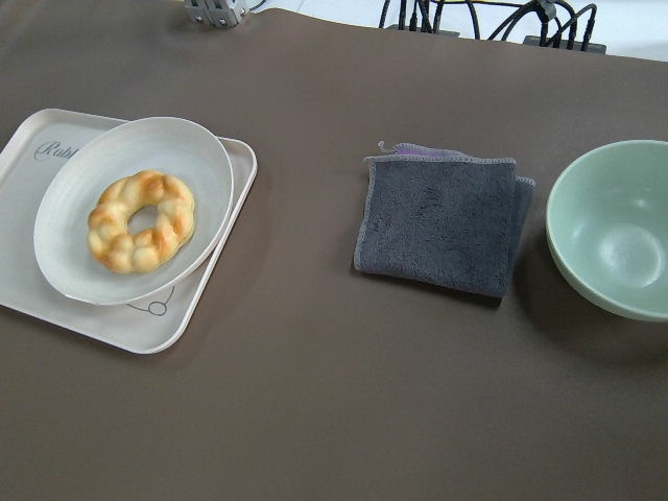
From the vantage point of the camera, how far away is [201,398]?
385mm

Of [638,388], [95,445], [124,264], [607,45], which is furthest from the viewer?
[607,45]

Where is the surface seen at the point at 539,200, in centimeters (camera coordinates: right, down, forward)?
(16.9, -4.0, 40.1)

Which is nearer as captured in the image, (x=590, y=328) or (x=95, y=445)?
(x=590, y=328)

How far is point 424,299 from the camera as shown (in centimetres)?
38.5

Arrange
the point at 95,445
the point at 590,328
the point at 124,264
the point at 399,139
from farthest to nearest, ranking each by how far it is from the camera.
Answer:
1. the point at 399,139
2. the point at 124,264
3. the point at 95,445
4. the point at 590,328

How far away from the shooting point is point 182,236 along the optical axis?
428mm

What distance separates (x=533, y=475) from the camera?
12.57 inches

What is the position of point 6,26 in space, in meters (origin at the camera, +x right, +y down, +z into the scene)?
(-0.453, -0.307, 0.661)

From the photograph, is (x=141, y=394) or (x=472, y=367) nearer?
(x=472, y=367)

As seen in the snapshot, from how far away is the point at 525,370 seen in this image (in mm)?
348

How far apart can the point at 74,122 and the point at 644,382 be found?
1.969 ft

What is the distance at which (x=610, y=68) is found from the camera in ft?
1.461

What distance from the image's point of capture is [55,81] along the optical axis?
590 millimetres

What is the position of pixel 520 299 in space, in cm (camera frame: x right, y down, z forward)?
(14.2, 3.8, 37.0)

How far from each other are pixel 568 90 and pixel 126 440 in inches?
19.15

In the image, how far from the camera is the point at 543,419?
0.332 metres

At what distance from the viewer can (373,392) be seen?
361 millimetres

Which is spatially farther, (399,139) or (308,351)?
(399,139)

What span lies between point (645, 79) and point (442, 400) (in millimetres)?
341

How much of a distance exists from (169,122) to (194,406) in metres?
0.276

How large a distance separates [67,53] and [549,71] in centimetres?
56.9

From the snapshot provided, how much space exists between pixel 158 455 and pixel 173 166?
0.268 m
